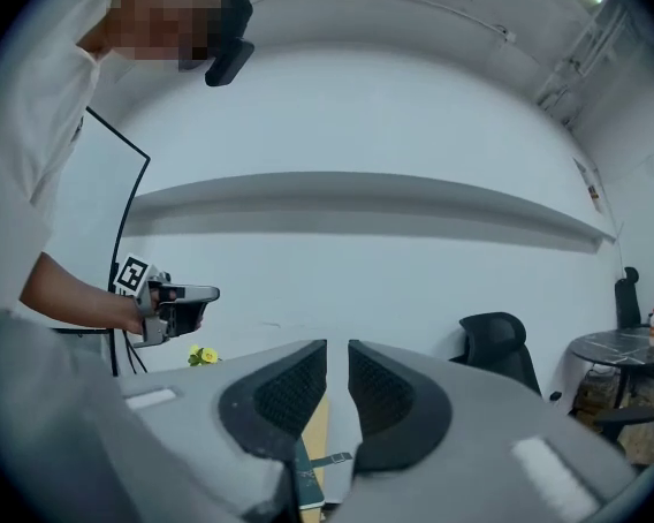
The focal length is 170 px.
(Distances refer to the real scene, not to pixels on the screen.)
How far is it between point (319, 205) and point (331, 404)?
0.743 m

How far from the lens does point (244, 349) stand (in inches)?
22.70

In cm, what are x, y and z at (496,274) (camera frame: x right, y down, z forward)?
(73.1, 6.4, 56.2)

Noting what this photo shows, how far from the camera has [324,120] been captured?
573mm

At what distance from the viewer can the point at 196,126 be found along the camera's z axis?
2.113 feet

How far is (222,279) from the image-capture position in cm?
63.3

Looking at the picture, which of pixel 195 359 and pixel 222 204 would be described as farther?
pixel 222 204

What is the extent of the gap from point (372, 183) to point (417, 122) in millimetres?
379

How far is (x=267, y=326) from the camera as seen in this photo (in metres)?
0.589

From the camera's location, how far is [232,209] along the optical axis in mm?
690

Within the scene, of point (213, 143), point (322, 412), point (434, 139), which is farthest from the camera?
point (213, 143)

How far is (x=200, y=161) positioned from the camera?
0.574 meters

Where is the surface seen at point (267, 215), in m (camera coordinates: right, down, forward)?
(-0.240, -0.182, 0.672)

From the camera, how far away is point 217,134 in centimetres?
60.6

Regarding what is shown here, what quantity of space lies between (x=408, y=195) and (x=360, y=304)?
0.452m

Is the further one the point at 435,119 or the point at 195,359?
the point at 435,119

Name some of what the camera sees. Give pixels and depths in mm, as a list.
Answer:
- long white ledge (373, 205): 653 mm

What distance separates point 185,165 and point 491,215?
4.616 ft
